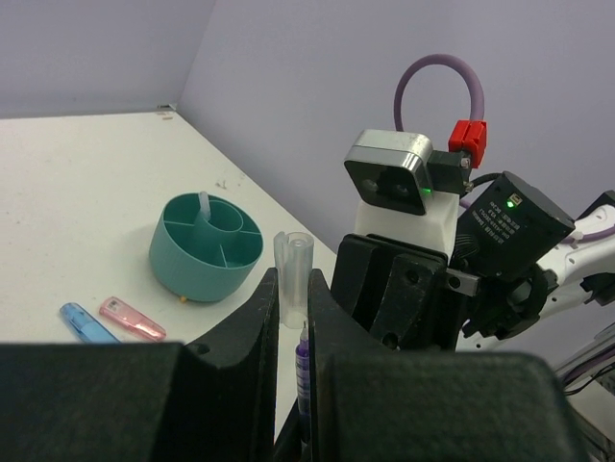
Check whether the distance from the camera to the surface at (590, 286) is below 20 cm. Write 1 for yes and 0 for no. 0
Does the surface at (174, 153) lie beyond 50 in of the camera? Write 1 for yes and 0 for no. 0
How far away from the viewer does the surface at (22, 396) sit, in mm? 32 mm.
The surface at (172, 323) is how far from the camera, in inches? 19.5 in.
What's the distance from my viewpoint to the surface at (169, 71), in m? 0.863 m.
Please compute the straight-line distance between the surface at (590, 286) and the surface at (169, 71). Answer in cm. 90.1 cm.
